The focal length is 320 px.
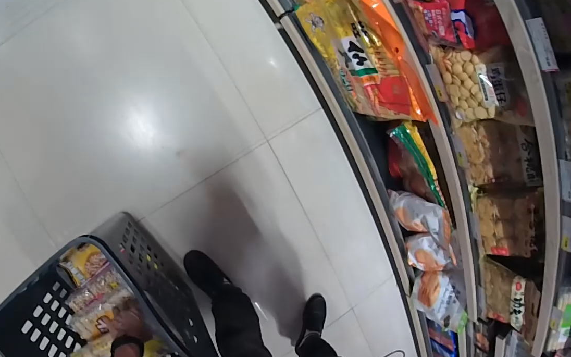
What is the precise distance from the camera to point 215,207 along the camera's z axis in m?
1.025

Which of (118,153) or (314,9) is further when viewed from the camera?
(118,153)

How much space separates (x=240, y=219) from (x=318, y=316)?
51.3cm

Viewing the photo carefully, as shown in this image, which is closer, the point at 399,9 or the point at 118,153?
the point at 399,9

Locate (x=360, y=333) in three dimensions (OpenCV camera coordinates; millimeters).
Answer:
(385, 724, 1373)

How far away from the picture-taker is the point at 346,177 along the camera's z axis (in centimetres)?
118.6

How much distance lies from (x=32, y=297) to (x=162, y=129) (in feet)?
2.082

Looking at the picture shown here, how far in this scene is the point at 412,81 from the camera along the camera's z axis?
70.4 cm

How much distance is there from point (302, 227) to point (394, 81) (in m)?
0.613

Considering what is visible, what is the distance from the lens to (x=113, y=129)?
0.891m

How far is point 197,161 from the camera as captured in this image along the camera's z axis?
38.38 inches

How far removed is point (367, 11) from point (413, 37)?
12.4 cm

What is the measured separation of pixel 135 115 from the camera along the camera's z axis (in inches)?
35.71

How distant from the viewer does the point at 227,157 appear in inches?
39.75

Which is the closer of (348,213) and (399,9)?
(399,9)

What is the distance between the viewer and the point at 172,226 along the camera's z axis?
0.974 m

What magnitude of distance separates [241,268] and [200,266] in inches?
5.87

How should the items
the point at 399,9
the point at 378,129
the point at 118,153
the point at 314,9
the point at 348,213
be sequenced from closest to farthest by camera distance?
the point at 399,9 < the point at 314,9 < the point at 118,153 < the point at 378,129 < the point at 348,213

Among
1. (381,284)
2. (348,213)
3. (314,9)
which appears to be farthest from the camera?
(381,284)

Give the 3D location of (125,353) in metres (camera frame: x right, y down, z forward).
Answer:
(-0.258, 0.303, 0.437)

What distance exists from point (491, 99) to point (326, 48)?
0.507m

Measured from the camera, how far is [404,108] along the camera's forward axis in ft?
2.587

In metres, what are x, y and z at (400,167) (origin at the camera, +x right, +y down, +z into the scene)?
(0.407, -0.038, 1.075)
